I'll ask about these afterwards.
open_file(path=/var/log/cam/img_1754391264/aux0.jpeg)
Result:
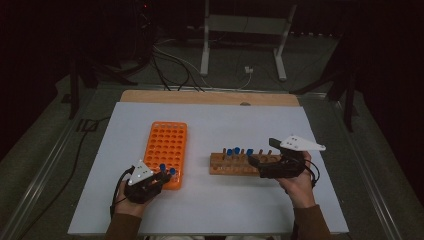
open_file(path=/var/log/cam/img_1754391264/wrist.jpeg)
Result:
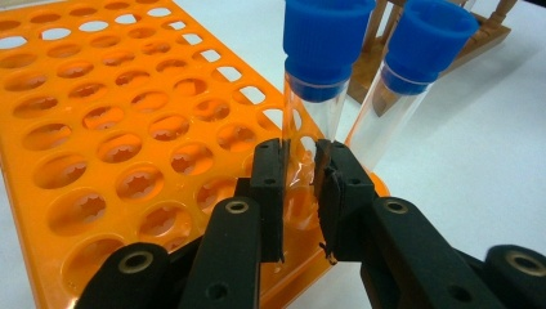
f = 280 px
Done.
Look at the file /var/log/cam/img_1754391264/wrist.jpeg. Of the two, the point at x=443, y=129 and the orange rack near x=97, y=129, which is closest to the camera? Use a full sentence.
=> Weighing the point at x=443, y=129 against the orange rack near x=97, y=129 for camera distance, the nearer is the orange rack near x=97, y=129.
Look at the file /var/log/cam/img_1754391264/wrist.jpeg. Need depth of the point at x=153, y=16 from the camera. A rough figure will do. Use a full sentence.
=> From the lens, the point at x=153, y=16 is about 8 inches away.
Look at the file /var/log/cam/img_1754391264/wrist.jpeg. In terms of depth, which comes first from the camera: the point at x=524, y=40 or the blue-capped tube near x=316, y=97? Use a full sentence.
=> Between the point at x=524, y=40 and the blue-capped tube near x=316, y=97, the one more in the foreground is the blue-capped tube near x=316, y=97.
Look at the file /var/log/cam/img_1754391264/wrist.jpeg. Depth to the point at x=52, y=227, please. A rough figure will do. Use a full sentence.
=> The depth of the point at x=52, y=227 is 4 inches.
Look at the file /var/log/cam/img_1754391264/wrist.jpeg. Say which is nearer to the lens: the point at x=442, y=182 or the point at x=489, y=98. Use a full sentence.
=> Between the point at x=442, y=182 and the point at x=489, y=98, the one that comes first in depth is the point at x=442, y=182.
